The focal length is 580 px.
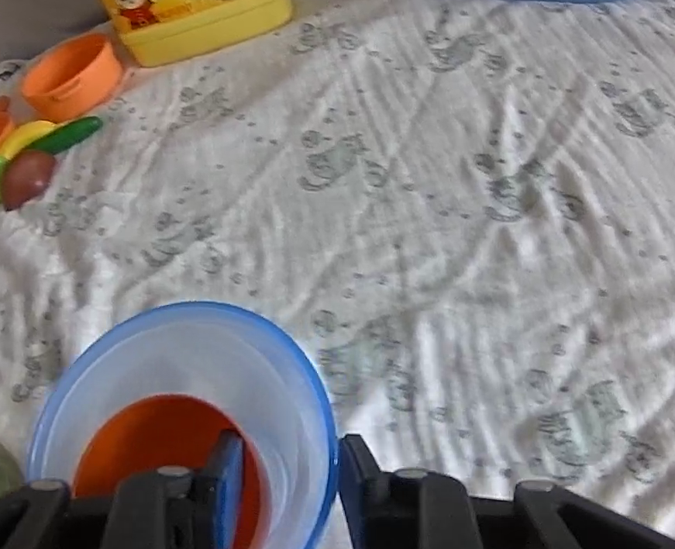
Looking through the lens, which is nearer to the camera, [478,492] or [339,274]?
[478,492]

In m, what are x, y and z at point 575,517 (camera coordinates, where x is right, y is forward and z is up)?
(0.038, 0.080, -0.038)

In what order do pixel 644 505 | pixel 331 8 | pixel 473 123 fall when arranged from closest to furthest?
pixel 644 505, pixel 473 123, pixel 331 8

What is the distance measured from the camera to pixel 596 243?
261mm

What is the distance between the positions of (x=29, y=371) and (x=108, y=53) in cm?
28.7

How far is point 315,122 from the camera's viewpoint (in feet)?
1.187

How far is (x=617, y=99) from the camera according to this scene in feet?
1.025

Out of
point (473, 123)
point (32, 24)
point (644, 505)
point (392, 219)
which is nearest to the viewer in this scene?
point (644, 505)

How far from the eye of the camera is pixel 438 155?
0.321 m

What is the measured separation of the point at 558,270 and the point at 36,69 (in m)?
0.475

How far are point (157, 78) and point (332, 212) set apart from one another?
22.5cm

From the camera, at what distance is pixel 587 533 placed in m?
0.076

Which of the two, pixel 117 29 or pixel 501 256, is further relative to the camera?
pixel 117 29

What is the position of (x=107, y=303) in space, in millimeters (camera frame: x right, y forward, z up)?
(-131, 311, -16)

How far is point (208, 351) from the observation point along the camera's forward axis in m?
0.157

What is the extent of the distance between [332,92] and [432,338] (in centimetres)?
19.8

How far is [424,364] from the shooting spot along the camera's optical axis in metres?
0.246

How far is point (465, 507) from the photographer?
0.275ft

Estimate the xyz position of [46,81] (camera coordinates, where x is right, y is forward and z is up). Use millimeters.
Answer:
(-269, 472, 187)

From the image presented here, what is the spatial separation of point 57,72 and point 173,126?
18.3 centimetres

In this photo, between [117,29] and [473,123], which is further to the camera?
[117,29]

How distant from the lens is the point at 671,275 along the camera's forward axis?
23.8 centimetres

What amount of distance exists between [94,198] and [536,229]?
0.280 m
